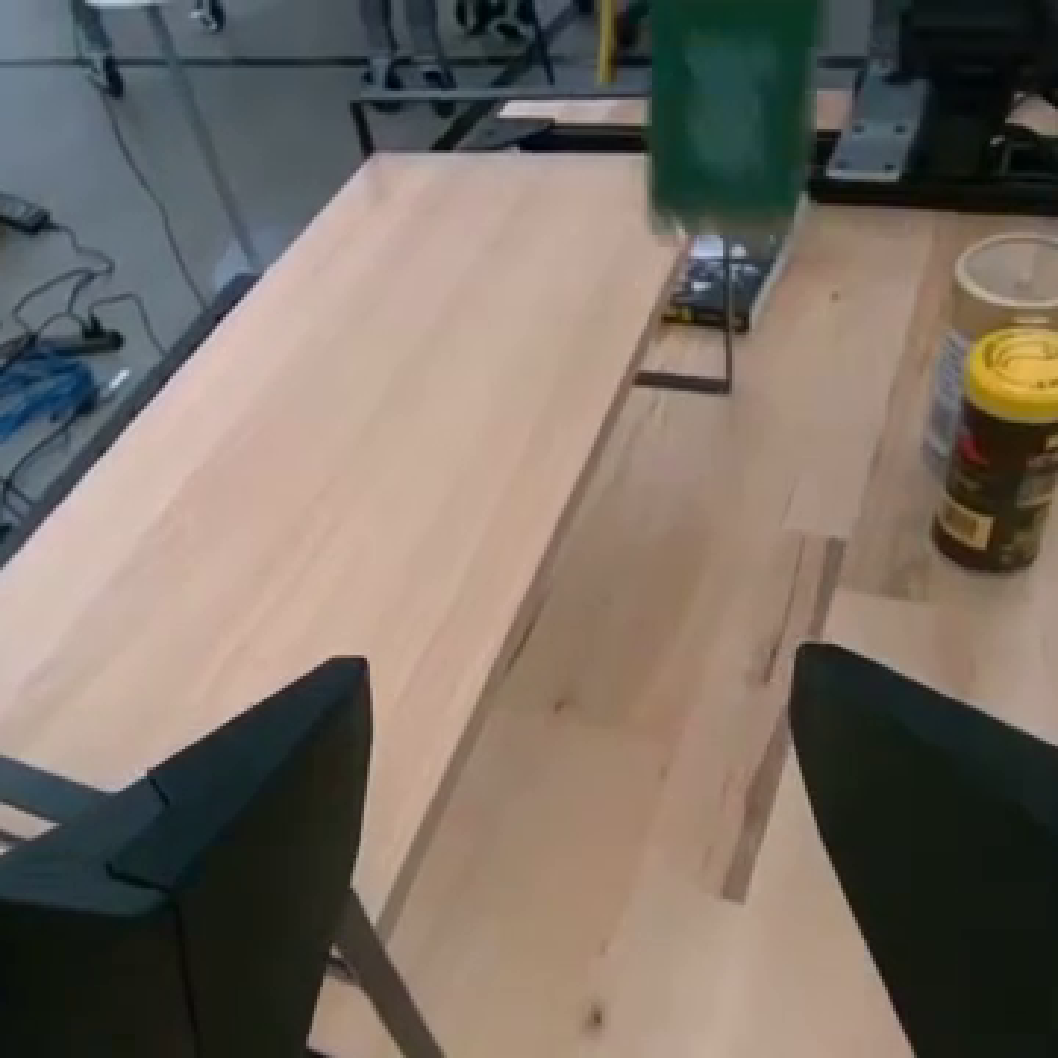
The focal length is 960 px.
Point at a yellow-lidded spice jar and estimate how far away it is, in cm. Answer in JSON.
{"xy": [1027, 365], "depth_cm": 38.0}
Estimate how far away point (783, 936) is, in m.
0.354
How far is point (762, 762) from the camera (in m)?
0.402
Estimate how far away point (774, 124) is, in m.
0.248
